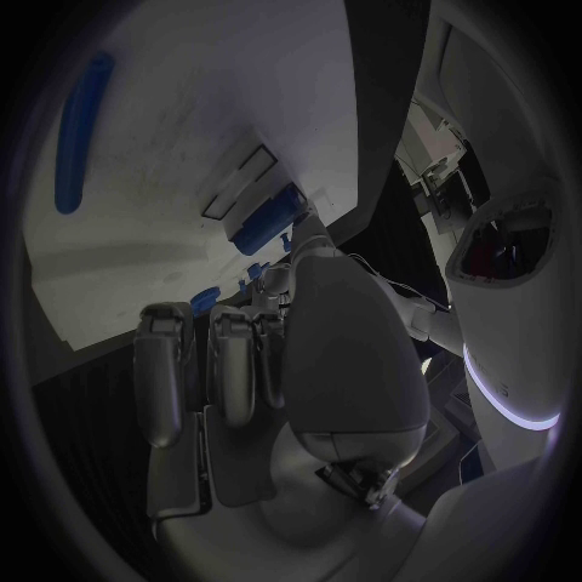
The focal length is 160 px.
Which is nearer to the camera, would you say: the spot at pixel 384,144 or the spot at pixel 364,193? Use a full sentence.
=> Of the spot at pixel 384,144 and the spot at pixel 364,193, nearest the camera position is the spot at pixel 384,144.
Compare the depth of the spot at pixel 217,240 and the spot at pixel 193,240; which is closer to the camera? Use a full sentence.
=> Measured from the camera, the closer of the spot at pixel 217,240 and the spot at pixel 193,240 is the spot at pixel 193,240.
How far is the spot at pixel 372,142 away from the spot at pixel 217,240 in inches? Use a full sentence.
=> Going straight from the spot at pixel 372,142 to the spot at pixel 217,240 covers 7.4 in.
